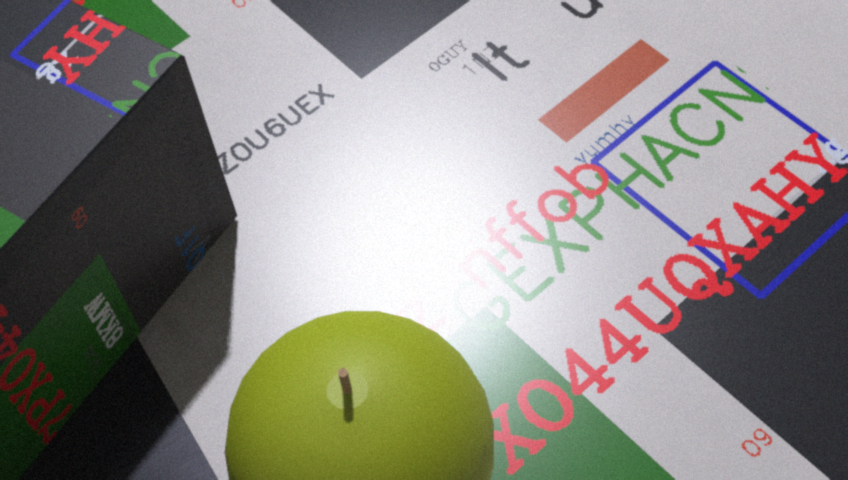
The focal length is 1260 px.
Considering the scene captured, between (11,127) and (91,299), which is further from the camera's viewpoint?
(91,299)

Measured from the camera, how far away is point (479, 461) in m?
0.334

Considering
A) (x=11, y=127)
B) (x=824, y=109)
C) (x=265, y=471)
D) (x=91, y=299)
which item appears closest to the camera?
(x=265, y=471)

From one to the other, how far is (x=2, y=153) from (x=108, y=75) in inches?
1.46

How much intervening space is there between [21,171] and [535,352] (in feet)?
0.545

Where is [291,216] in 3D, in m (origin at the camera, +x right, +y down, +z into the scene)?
(-0.046, -0.008, 0.436)

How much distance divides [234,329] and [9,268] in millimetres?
93

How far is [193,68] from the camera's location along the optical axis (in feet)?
1.557

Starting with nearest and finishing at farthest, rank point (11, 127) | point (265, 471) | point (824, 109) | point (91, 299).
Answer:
point (265, 471) < point (11, 127) < point (91, 299) < point (824, 109)

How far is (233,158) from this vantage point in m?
0.451

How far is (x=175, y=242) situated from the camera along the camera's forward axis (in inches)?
16.01

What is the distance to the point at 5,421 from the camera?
1.206 ft

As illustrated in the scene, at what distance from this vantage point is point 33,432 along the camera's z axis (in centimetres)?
38.3

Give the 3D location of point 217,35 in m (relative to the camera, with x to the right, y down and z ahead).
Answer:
(-0.079, -0.078, 0.483)

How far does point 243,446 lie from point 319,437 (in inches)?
0.95

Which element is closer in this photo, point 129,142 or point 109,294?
point 129,142

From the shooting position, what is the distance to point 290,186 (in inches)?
17.44

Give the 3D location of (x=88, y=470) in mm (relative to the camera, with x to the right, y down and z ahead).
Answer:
(-104, 71, 389)

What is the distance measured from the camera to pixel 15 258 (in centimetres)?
33.7

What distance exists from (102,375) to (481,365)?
0.121 m

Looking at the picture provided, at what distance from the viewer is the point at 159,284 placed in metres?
0.410

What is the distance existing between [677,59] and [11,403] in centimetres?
26.0
